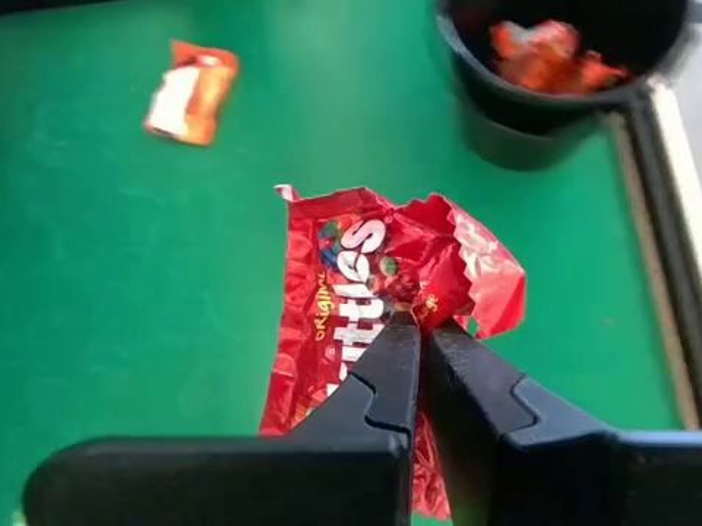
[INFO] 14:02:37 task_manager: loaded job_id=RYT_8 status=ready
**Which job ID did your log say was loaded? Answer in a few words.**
RYT_8

**Give the 3D distance separating the spot at [231, 135] and the red candy packet near [357, 316].**
Approximately 0.334 meters

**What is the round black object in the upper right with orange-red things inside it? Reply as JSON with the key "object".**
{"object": "container"}

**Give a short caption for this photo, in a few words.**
Gripper over a crumpled Skittles bag

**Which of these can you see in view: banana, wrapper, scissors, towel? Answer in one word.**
Wrapper

